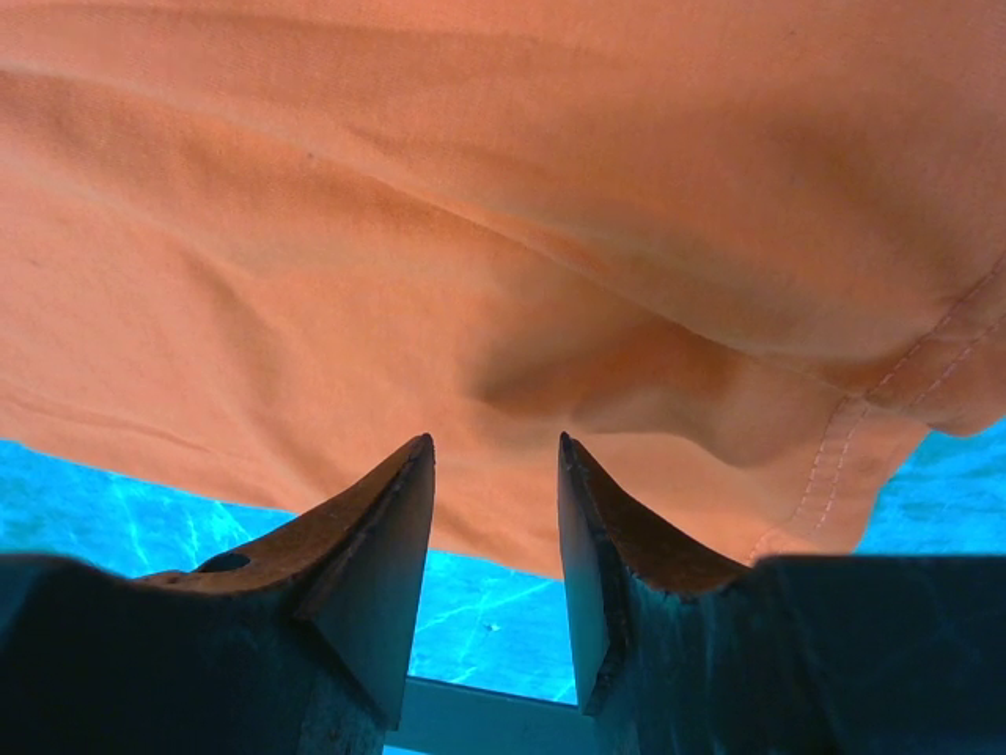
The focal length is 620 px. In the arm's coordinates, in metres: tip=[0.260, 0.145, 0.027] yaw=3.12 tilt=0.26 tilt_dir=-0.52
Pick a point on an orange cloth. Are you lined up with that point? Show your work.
Orange cloth: pixel (689, 235)
Going straight down, the gripper lands at: (506, 414)
Offset right in the image ≈ 0.036 m
Offset up in the image ≈ 0.059 m
Image right, in the arm's axes = (cos(yaw), sin(yaw)) = (cos(3.12), sin(3.12)) = (-1.000, 0.022)
Image up, in the arm's axes = (-sin(yaw), cos(yaw)) = (-0.022, -1.000)
Move = offset right × image right + offset up × image up = 0.036 × (-1.000, 0.022) + 0.059 × (-0.022, -1.000) = (-0.037, -0.058) m
Target = tip + move = (0.260, 0.145) + (-0.037, -0.058) = (0.223, 0.087) m
Length of the move = √((-0.037)² + (-0.058)²) = 0.069 m
Lined up (within 0.02 m)? 0.069 ≥ 0.02, so no
